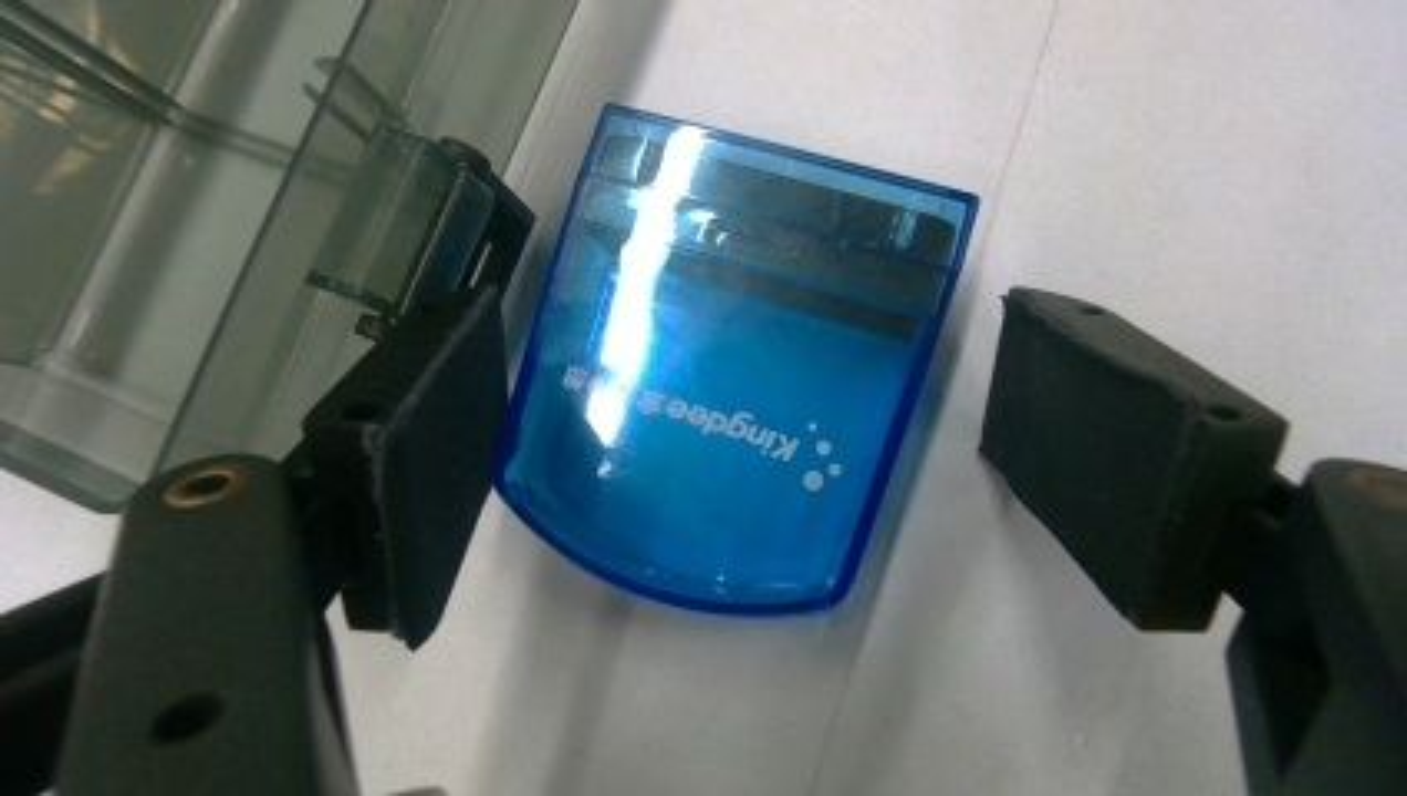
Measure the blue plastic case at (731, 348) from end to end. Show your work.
Physical size: about 5.8 cm
Endpoints: (657, 599), (790, 150)
Size in pixels = sqrt((790 - 657)^2 + (599 - 150)^2) = 468 px
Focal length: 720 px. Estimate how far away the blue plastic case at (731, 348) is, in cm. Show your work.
Depth = focal length * physical size / size in pixels = 720 * 5.8 / 468 = 8.9 cm
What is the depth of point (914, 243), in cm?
8.8
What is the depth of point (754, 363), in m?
0.088
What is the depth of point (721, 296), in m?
0.090
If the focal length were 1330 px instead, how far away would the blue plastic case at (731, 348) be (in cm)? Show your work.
Depth = focal length * physical size / size in pixels = 1330 * 5.8 / 468 = 16.5 cm
